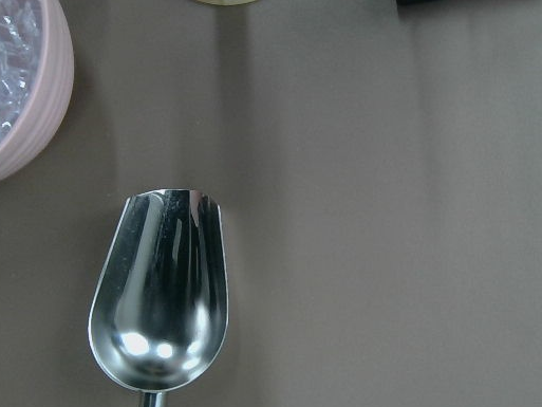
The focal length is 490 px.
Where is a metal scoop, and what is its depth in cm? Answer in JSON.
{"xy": [159, 316], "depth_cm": 35.0}
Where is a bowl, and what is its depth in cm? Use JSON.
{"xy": [43, 109], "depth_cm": 30.8}
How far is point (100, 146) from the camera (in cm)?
38.6
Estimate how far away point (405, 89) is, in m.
0.376
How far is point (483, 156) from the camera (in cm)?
37.4
